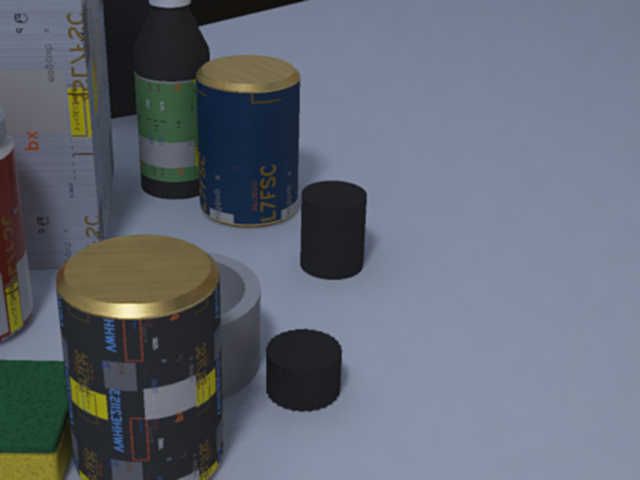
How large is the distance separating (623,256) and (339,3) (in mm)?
705

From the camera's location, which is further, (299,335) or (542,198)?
(542,198)

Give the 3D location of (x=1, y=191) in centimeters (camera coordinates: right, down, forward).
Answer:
(-17.7, -2.7, 56.8)

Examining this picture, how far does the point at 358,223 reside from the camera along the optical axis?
67.3 centimetres

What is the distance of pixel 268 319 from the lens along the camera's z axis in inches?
25.15

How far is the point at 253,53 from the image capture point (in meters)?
1.126

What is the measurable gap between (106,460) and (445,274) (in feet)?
0.976

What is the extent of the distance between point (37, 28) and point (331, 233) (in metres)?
0.222

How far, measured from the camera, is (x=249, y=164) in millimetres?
722

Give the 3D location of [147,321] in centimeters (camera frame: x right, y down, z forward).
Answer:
(-7.4, 3.5, 43.9)

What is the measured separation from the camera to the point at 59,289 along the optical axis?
0.455 meters

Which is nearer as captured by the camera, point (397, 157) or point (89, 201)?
point (89, 201)

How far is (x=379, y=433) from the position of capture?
0.541 meters

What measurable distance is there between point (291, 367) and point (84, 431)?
4.68 inches

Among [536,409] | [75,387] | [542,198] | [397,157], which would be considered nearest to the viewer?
[75,387]

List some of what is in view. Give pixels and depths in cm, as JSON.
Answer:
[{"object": "cap", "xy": [303, 370], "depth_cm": 54.4}, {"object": "bottle", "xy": [169, 99], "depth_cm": 75.1}]

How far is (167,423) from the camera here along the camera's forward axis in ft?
1.532

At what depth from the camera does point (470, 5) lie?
52.57 inches
